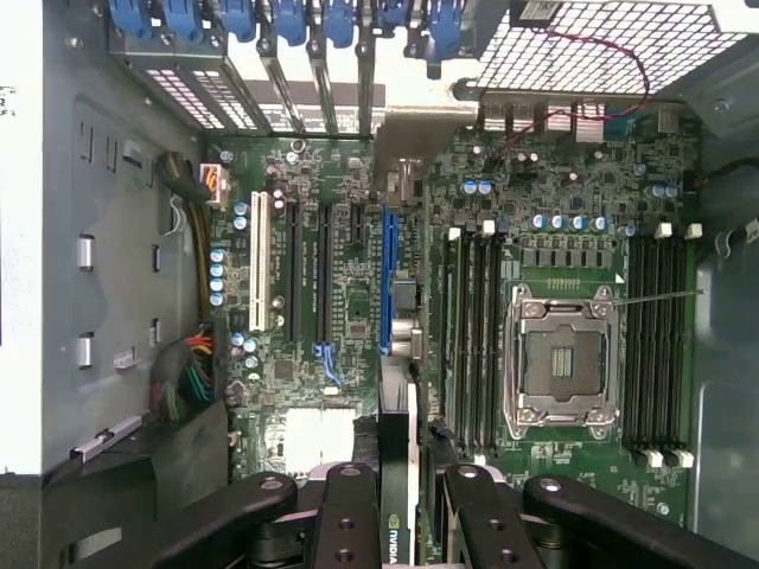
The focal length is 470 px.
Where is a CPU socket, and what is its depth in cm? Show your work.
Location: (562, 340)
Endpoints: (559, 425), (561, 298)
Apparent size = sqrt((561 - 559)^2 + (425 - 298)^2) = 127 px
Actual size ≈ 8.4 cm
Distance from the camera = focal length * actual size / apparent size = 470 * 8.4 / 127 = 31.1 cm
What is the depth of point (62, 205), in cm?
16.5
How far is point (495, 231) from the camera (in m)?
0.29
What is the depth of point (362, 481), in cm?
10.1
